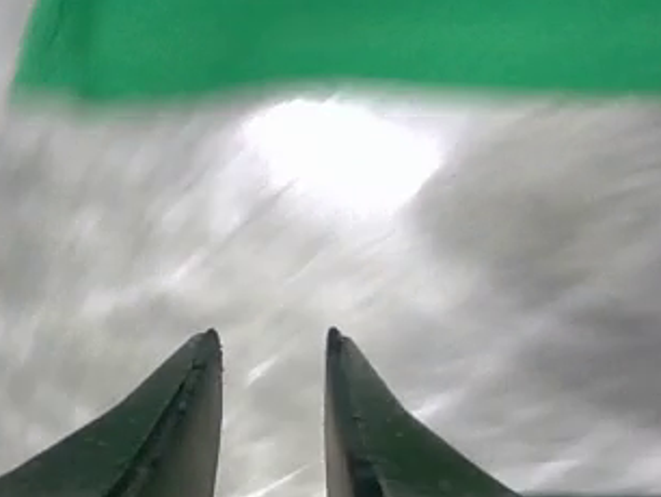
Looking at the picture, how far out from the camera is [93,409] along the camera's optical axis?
0.841 ft

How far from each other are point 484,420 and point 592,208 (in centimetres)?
5.9

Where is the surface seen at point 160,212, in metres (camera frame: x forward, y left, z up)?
(0.230, 0.046, 0.010)

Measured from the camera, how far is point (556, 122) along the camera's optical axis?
7.39 inches

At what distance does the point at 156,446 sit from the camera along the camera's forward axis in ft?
0.310

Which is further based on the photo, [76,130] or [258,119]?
[76,130]

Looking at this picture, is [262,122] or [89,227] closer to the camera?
[262,122]

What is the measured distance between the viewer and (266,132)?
0.698 ft

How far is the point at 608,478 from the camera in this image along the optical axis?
8.07 inches

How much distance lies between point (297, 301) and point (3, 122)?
0.331ft

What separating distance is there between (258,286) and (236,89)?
0.052 m

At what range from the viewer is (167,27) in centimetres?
20.9

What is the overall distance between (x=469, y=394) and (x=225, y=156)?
0.086 meters

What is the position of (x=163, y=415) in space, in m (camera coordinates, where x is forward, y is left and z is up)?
(0.104, 0.021, -0.021)

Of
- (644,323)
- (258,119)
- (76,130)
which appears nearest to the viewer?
(644,323)

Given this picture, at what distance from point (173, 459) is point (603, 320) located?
124 mm

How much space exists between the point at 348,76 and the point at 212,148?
4.2 centimetres

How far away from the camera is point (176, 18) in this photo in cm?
20.8

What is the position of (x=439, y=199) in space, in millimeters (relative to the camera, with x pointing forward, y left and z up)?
(202, -26, 11)

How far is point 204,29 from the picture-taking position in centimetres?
20.6

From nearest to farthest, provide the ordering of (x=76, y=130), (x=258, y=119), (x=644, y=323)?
(x=644, y=323)
(x=258, y=119)
(x=76, y=130)

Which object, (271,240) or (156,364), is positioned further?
(156,364)

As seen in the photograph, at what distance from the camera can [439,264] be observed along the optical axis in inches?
8.10
